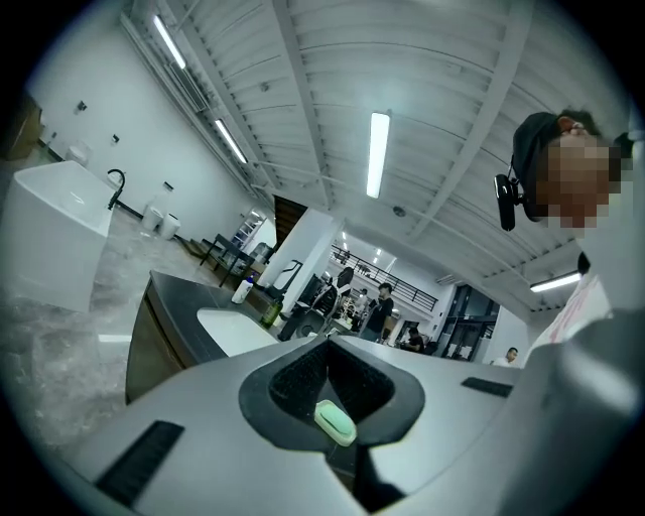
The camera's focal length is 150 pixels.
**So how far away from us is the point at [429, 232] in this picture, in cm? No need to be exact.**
Roughly 234 centimeters.

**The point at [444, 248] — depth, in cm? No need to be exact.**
About 240 centimeters from the camera.

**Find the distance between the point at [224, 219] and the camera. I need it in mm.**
It's 4121 millimeters away.

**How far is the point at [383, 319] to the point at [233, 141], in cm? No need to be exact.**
436 centimeters or so.

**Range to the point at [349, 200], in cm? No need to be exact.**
That's 289 centimeters.

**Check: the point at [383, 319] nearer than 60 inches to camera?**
No.

